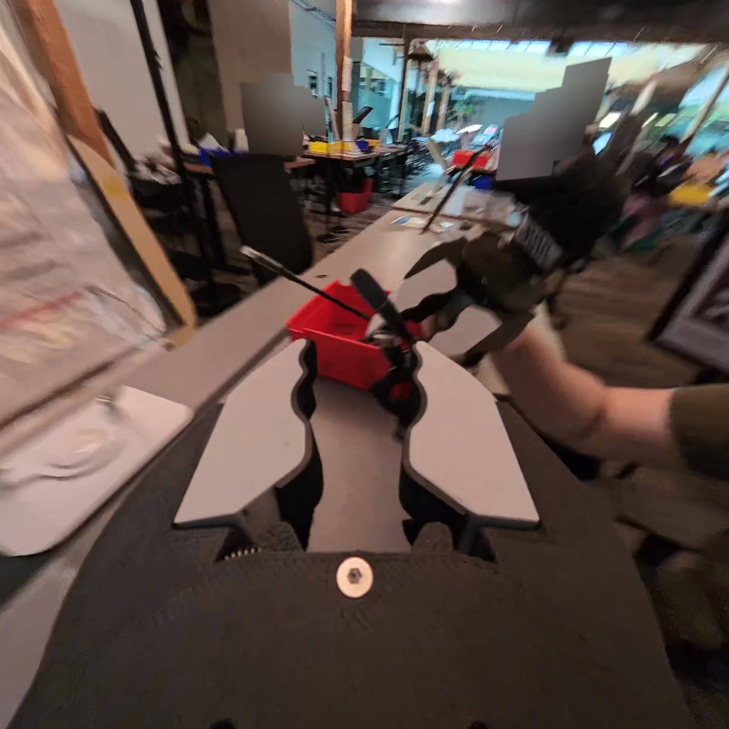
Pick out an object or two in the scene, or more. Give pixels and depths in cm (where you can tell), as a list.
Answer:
- red bin [335,355]: 50.9 cm
- loose cable [276,268]
- worktop [244,347]: 61.8 cm

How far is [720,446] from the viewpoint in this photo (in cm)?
31.9

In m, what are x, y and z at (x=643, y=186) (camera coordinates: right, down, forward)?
(3.169, -2.019, 3.471)

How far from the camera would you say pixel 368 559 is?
0.05 m

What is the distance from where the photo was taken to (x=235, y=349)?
1.996ft

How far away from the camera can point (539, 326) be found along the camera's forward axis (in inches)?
31.19

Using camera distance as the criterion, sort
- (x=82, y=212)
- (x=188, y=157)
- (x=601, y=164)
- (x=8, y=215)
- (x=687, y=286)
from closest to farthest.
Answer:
1. (x=601, y=164)
2. (x=8, y=215)
3. (x=82, y=212)
4. (x=687, y=286)
5. (x=188, y=157)

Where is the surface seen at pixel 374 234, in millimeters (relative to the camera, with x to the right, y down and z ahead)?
(47, -613, 1438)

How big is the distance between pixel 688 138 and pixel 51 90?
642.0cm

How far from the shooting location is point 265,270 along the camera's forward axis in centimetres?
101.1

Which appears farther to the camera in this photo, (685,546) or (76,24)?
(76,24)

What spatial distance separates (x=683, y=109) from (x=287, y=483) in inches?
287.30

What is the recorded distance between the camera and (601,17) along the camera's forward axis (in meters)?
4.09

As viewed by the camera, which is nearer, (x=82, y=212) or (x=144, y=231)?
(x=82, y=212)

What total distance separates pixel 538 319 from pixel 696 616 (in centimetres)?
65.7

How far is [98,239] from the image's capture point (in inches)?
12.86

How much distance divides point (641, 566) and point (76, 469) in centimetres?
80.0

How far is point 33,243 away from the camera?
11.05 inches
